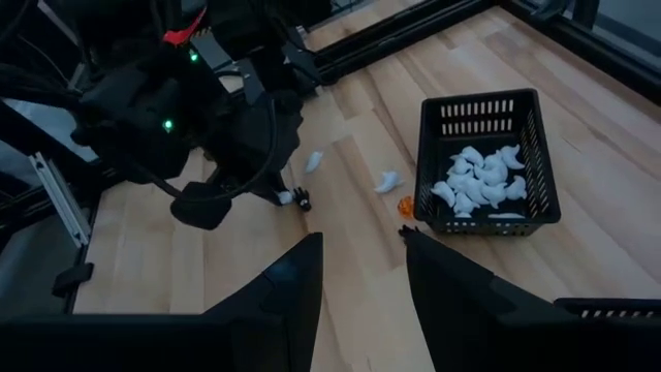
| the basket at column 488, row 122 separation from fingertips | 324 millimeters |
